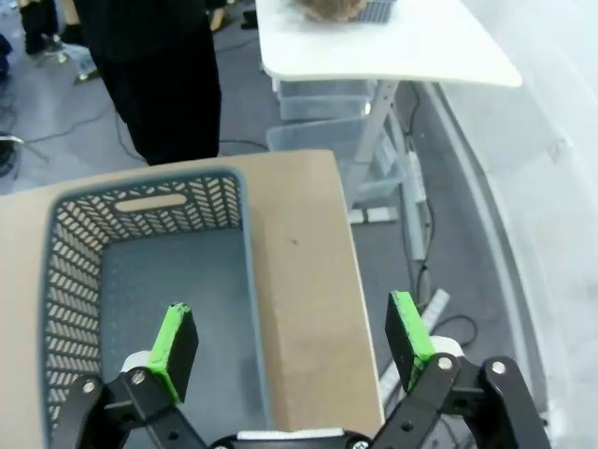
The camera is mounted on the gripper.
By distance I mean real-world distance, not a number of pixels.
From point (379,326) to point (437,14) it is 1.1 meters.
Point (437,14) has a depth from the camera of 0.7 meters.
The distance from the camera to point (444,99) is 1.7 meters.
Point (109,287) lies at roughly 0.4 meters from the camera.
